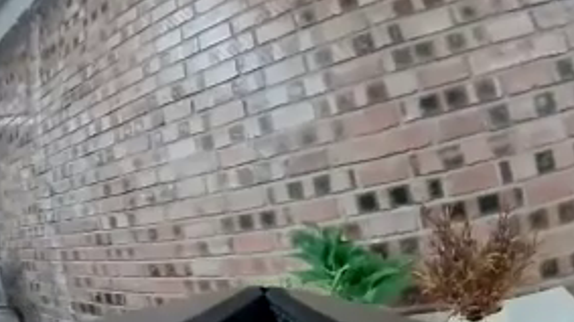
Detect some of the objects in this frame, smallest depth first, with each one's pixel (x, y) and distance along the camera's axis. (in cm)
1. brown dried plant: [473, 276]; 40.7 cm
2. green potted plant: [333, 264]; 52.5 cm

